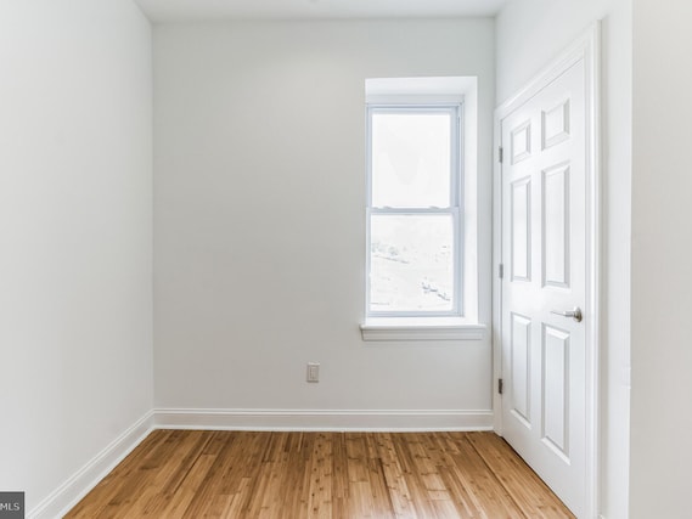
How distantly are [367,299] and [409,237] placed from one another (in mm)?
537

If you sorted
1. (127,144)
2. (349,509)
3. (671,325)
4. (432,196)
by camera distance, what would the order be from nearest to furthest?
(671,325) → (349,509) → (127,144) → (432,196)

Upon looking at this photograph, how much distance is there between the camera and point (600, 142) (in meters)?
1.60

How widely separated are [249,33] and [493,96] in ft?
5.35

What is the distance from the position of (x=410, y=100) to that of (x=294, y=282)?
153 centimetres

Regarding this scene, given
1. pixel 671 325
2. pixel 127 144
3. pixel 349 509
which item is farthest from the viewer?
pixel 127 144

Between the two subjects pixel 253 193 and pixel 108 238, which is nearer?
pixel 108 238

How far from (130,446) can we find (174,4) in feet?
8.74

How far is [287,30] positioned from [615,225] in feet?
7.21

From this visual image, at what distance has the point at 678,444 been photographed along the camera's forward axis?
148 cm

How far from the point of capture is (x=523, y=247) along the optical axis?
2.25 metres

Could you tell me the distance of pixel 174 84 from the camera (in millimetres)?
2548

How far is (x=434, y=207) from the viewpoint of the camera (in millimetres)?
2881

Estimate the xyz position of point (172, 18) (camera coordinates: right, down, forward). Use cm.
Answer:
(-112, -155, 251)

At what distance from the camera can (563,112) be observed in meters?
1.86

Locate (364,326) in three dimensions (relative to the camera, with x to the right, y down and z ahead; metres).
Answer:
(0.11, 0.43, 2.58)

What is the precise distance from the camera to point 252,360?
8.48 ft

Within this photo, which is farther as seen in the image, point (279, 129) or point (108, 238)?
point (279, 129)

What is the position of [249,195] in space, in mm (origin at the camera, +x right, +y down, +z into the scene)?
(-630, -421, 2567)

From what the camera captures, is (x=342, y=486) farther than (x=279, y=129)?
No

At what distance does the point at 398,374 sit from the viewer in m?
2.61

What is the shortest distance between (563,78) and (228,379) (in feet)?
8.19

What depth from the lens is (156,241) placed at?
101 inches
